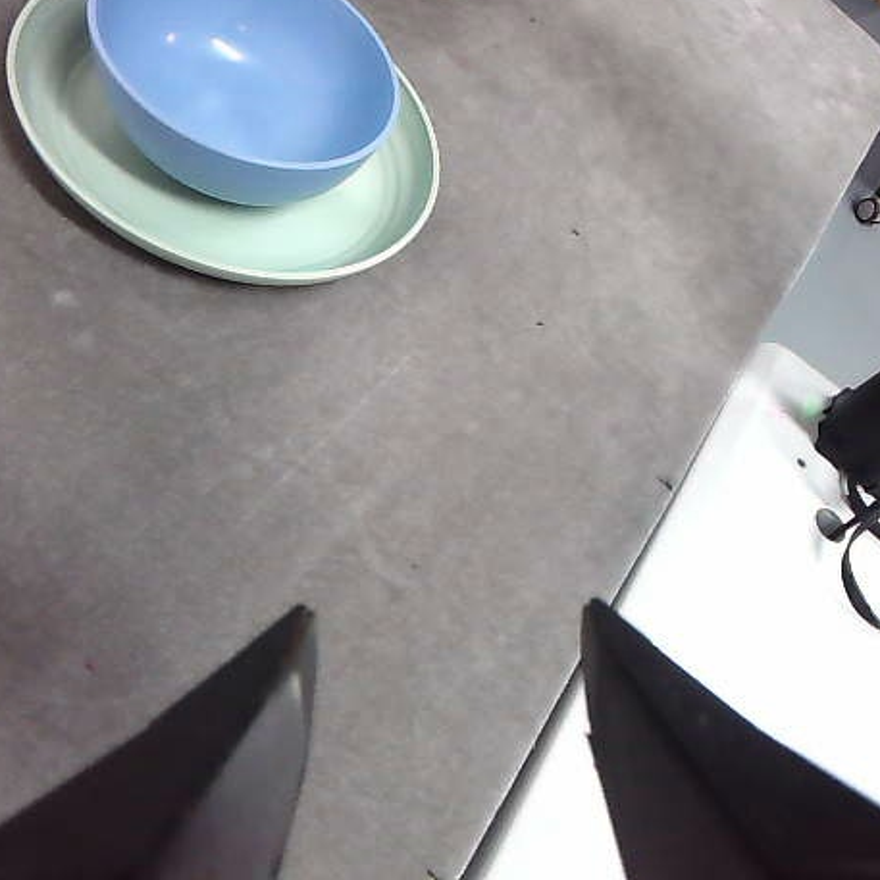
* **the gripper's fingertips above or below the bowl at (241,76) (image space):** below
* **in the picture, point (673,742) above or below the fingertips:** below
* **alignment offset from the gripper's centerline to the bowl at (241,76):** 11 cm left, then 8 cm up
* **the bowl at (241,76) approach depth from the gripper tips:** 37 cm
